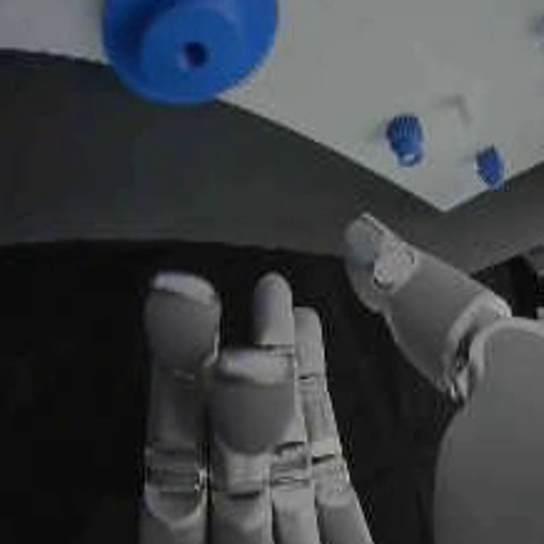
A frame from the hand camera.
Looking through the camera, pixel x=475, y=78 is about 16.5 centimeters away.
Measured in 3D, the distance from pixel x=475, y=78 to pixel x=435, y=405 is 108.1 centimeters.
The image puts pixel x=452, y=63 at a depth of 15.7 centimeters.
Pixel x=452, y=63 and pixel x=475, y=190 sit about 17.7 centimeters from each other.
